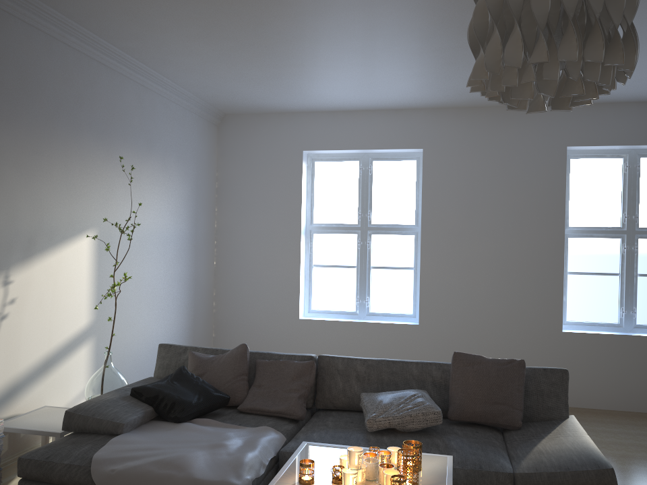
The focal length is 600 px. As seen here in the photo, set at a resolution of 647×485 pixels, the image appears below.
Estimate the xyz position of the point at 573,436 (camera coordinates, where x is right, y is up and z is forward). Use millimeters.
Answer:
(1242, -968, 2969)

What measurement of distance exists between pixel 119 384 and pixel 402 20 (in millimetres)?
2850

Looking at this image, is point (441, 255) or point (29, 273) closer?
point (29, 273)

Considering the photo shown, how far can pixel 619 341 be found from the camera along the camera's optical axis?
5.42 meters

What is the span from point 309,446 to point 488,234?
3558 mm

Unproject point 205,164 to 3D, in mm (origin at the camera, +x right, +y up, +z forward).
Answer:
(-1186, 780, 5994)

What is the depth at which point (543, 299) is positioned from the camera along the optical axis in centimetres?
557

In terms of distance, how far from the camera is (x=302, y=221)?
241 inches

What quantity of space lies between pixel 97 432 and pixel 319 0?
8.47 feet

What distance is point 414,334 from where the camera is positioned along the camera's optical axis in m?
5.81

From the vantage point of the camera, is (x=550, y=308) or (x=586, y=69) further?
(x=550, y=308)

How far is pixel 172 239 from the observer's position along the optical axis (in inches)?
210

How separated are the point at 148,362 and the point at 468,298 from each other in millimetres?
2981

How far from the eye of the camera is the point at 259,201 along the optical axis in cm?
618

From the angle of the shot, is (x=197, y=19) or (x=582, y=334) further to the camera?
(x=582, y=334)

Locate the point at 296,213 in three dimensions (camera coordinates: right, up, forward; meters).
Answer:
(-0.27, 0.29, 6.09)

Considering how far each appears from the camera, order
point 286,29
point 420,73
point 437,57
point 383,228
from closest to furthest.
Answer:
point 286,29, point 437,57, point 420,73, point 383,228

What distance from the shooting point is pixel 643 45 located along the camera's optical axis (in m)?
3.98

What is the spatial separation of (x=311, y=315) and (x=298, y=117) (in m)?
2.05

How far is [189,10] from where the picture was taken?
354 cm

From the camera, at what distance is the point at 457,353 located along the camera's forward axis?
3446 mm

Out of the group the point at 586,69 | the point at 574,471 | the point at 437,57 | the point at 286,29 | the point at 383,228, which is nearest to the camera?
the point at 586,69

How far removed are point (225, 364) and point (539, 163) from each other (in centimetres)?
357
